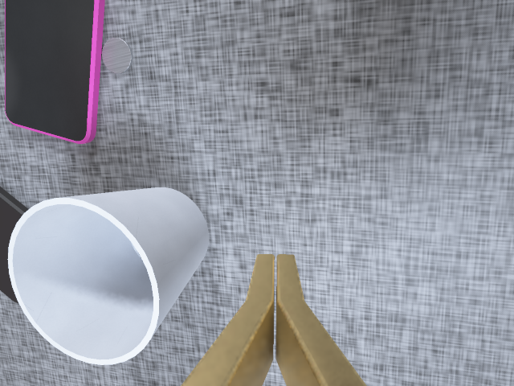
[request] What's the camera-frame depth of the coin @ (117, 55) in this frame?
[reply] 10 inches
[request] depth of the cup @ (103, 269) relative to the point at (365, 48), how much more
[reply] 2 inches
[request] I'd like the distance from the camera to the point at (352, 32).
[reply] 8 inches
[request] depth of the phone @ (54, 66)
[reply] 10 inches
